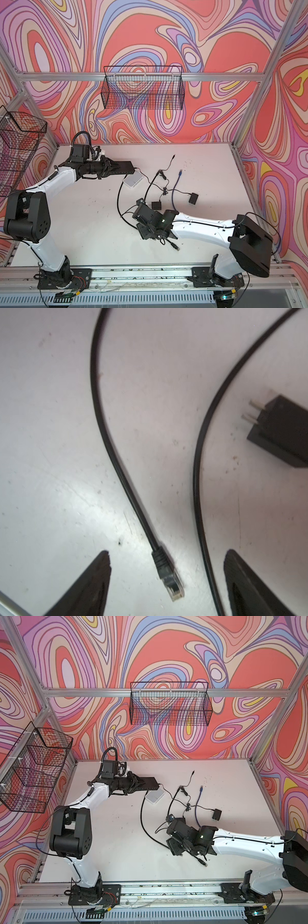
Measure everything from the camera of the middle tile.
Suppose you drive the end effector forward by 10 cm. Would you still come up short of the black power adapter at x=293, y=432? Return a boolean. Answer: false
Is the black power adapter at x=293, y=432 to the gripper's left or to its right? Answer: right
